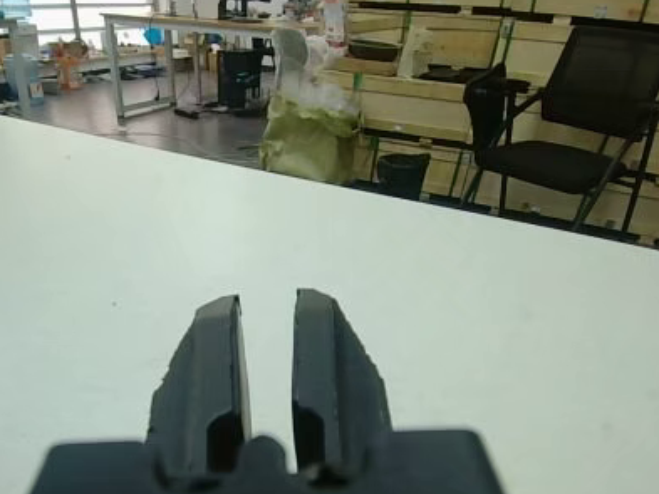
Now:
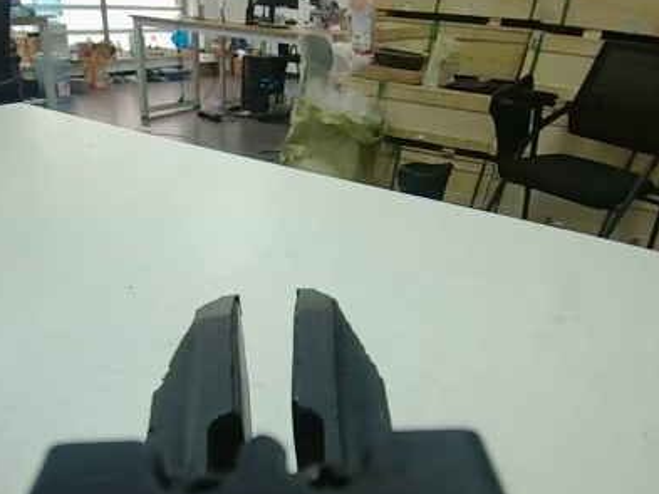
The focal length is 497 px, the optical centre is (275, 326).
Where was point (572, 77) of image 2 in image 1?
[544, 64]
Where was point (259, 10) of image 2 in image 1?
[231, 5]
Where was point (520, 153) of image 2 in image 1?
[496, 141]
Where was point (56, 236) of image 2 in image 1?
[37, 254]
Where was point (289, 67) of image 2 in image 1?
[264, 60]
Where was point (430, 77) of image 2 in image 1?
[404, 68]
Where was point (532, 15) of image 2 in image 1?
[502, 3]
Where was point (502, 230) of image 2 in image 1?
[477, 226]
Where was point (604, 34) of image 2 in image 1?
[573, 20]
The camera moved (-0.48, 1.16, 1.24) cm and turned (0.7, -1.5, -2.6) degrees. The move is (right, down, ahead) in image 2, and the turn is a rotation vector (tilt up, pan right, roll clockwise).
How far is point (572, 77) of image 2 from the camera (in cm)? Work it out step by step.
In image 1: (544, 64)
Lens distortion: small
With the camera's turn undone = (544, 64) rotated by (-0.7, 1.5, 2.6) degrees = (571, 81)
Shift in y = 81 - 77 = 4 px, too small to triangulate
Depth by eye: about 232.7 cm
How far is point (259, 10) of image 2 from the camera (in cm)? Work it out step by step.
In image 1: (231, 5)
Lens distortion: small
With the camera's turn undone = (231, 5) rotated by (-0.7, 1.5, 2.6) degrees = (259, 13)
Shift in y = 13 - 10 = 3 px, too small to triangulate
Depth by eye: about 362.5 cm
